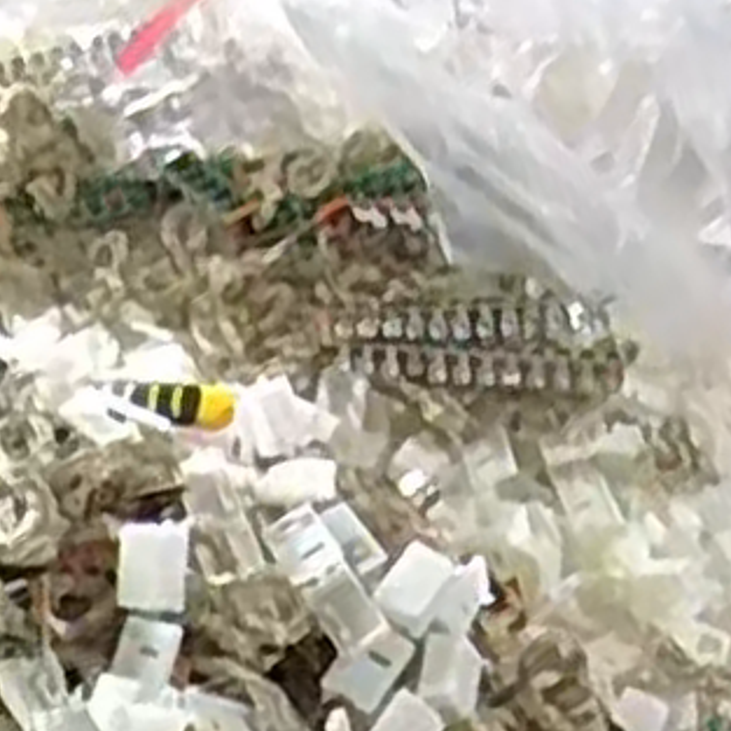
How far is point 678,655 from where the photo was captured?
0.594 metres

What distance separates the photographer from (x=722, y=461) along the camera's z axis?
2.481 feet

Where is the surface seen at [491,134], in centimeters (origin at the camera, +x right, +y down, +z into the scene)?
(5.0, -9.2, 66.4)

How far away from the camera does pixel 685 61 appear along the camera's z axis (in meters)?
0.744

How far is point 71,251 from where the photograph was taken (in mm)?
783

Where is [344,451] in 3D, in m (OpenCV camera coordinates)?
(-0.009, 0.035, 0.659)

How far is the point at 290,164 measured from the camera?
2.525ft

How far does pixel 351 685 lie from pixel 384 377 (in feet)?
0.662

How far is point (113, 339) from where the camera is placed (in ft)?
2.389

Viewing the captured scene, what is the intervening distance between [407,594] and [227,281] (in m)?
0.255

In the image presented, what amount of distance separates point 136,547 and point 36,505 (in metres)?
0.035

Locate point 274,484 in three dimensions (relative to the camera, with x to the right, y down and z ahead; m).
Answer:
(-0.031, 0.040, 0.545)

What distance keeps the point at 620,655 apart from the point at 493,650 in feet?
0.210

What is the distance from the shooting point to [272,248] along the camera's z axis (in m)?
0.742

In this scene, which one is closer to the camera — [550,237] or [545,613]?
[545,613]

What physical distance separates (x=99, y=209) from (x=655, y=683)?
0.356 meters

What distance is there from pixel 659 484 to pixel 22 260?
1.042 feet

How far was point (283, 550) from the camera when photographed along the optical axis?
1.708ft

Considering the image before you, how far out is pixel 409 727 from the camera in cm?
48.7
